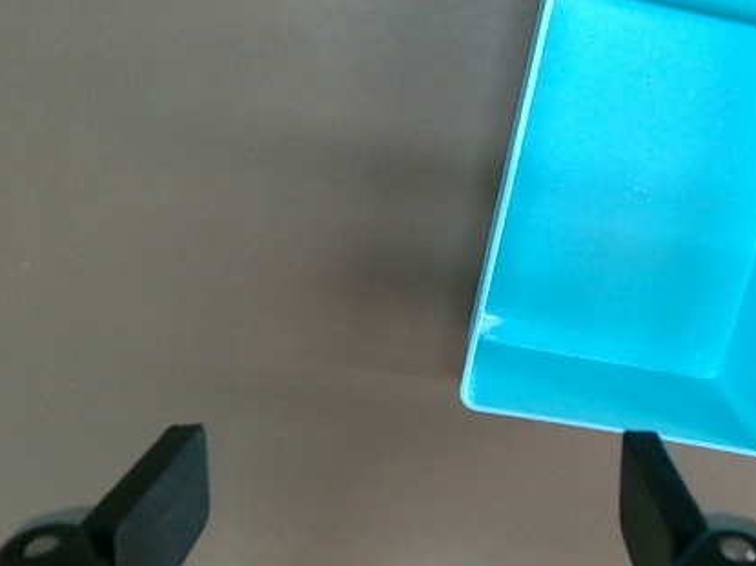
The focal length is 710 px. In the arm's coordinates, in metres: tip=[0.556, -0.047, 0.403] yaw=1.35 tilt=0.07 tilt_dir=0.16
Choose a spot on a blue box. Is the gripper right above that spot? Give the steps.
Blue box: pixel (682, 208)
Spot straight below the gripper: (434, 174)
Offset right in the image ≈ 0.199 m
Offset up in the image ≈ -0.031 m
Image right, in the arm's axes = (cos(yaw), sin(yaw)) = (cos(1.35), sin(1.35)) = (0.219, 0.976)
Image up, in the arm's axes = (-sin(yaw), cos(yaw)) = (-0.976, 0.219)
Move = offset right × image right + offset up × image up = 0.199 × (0.219, 0.976) + (-0.031) × (-0.976, 0.219) = (0.074, 0.187) m
New position = tip + move = (0.556, -0.047) + (0.074, 0.187) = (0.630, 0.140) m
Distance to move = √(0.074² + 0.187²) = 0.201 m
Lined up (within 0.02 m)? 0.201 ≥ 0.02, so no
